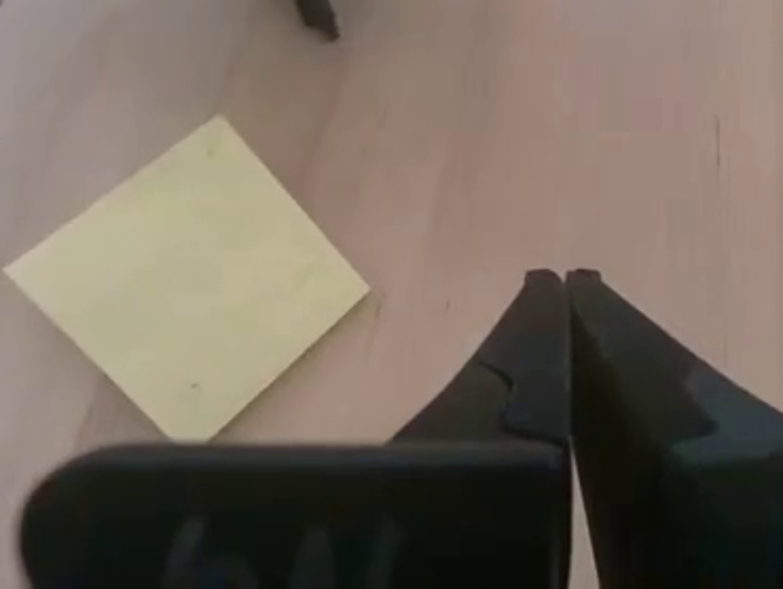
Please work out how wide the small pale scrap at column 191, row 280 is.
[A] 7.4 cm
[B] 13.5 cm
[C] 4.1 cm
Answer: [A] 7.4 cm
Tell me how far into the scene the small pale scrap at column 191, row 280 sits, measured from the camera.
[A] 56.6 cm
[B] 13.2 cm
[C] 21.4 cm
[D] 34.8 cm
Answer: [C] 21.4 cm
